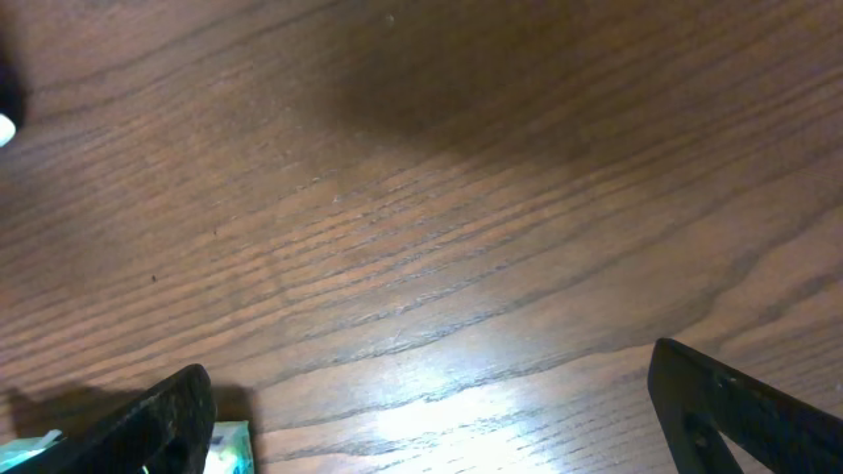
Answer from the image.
What translation, sideways and vertical only, points the jaws at the green packet? Give it in cm.
Answer: 8.3 left / 8.7 down
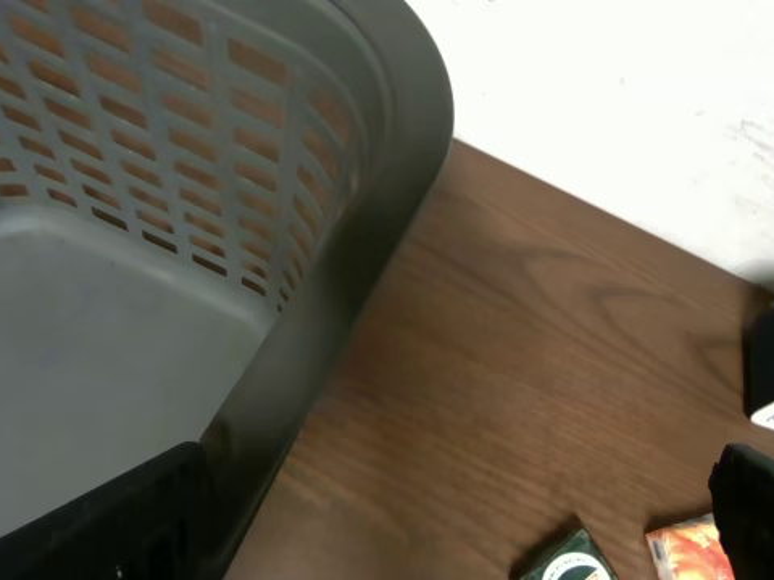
What translation, sideways and vertical only, points the jaws at the grey basket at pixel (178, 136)? Give it in cm.
Answer: 13.4 left / 2.9 up
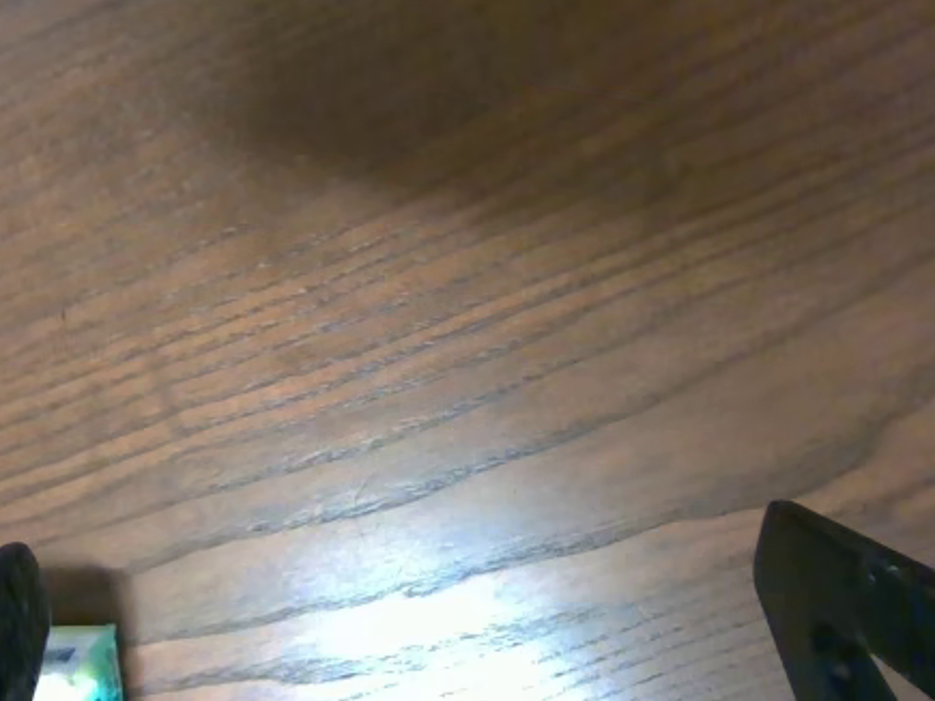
What translation, sideways and vertical only, points the jaws at the green packet? Give it in cm.
Answer: 7.7 left / 8.4 down
